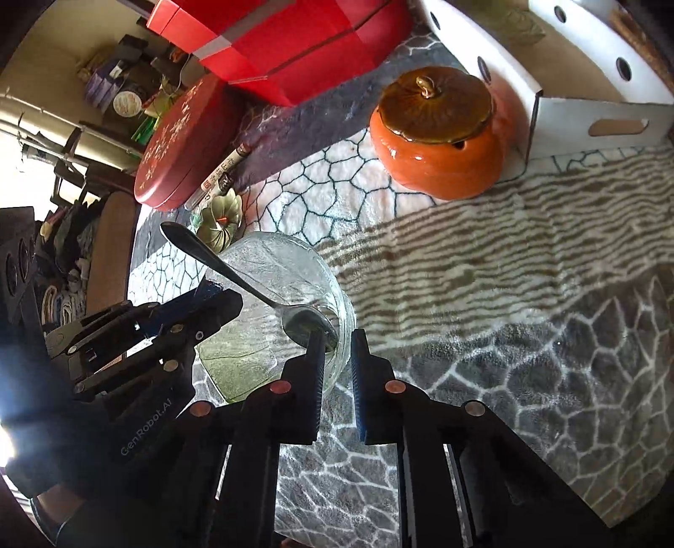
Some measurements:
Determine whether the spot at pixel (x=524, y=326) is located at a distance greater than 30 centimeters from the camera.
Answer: Nope.
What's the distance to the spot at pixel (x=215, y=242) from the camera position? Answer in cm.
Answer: Approximately 26.9 centimeters.
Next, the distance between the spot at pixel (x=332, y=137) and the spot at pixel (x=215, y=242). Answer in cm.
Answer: Looks like 16.8 centimeters.
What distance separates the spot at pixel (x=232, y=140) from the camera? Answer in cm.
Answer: Roughly 31.1 centimeters.
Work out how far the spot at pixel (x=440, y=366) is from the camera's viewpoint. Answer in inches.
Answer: I'd say 5.6 inches.
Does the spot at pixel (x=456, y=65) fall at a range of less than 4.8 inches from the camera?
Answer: Nope.
